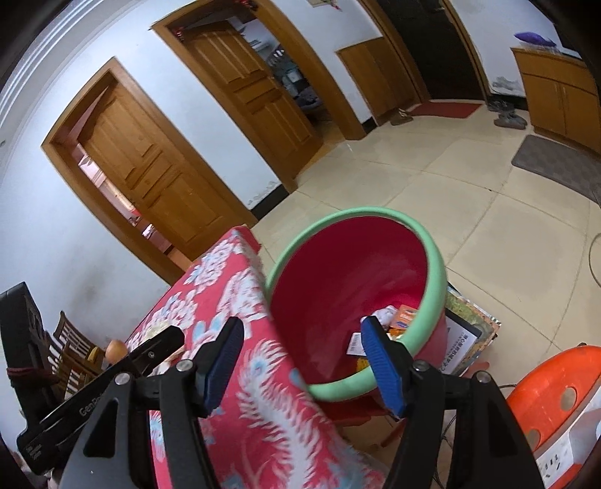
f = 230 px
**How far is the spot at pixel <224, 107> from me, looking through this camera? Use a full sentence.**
Looking through the camera, the spot at pixel <224, 107> is about 139.6 cm away.

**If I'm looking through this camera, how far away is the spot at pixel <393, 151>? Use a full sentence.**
The camera sees the spot at pixel <393, 151> at a depth of 146.8 cm.

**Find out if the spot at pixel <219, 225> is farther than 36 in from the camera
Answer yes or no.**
Yes.

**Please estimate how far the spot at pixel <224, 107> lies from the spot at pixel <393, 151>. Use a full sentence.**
The distance separating the spot at pixel <224, 107> and the spot at pixel <393, 151> is roughly 131.7 cm.

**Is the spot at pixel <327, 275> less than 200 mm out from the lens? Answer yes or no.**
No.

